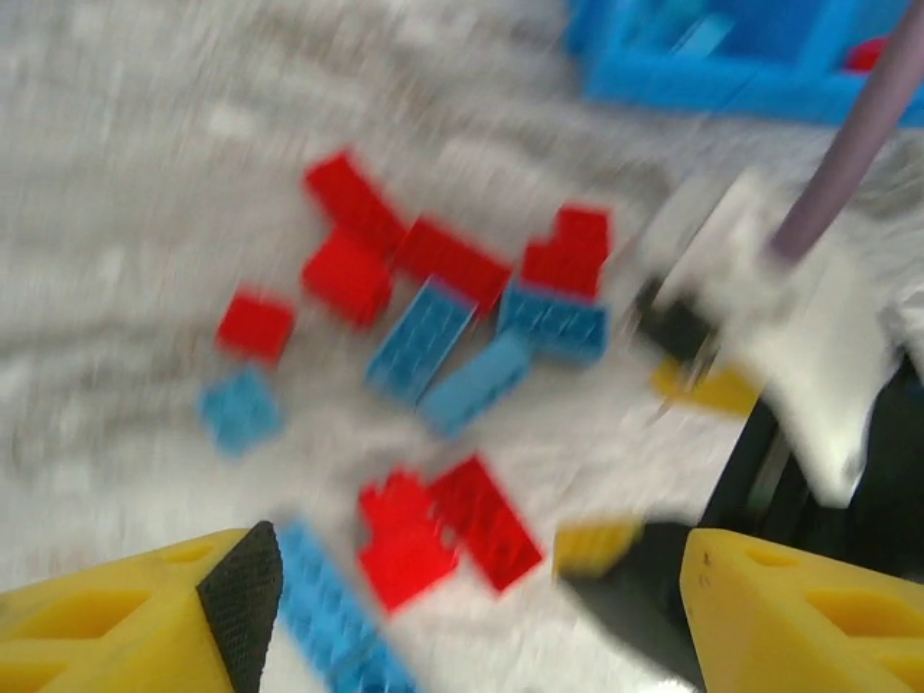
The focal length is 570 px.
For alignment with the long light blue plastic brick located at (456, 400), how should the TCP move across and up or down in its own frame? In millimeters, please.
left 10 mm, then down 77 mm
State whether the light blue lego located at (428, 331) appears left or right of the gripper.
left
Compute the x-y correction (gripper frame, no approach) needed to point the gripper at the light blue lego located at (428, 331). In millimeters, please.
left 26 mm, then down 53 mm
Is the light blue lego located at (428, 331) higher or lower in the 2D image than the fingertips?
higher
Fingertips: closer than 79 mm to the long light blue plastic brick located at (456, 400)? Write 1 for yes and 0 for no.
0
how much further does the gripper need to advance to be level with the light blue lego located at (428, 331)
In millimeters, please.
213 mm
